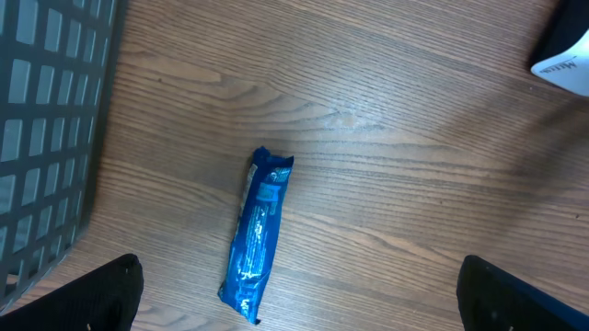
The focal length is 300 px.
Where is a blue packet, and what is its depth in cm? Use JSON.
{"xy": [254, 243], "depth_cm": 30.8}
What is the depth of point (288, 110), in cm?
32.9
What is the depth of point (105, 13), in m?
0.255
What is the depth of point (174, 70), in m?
0.317
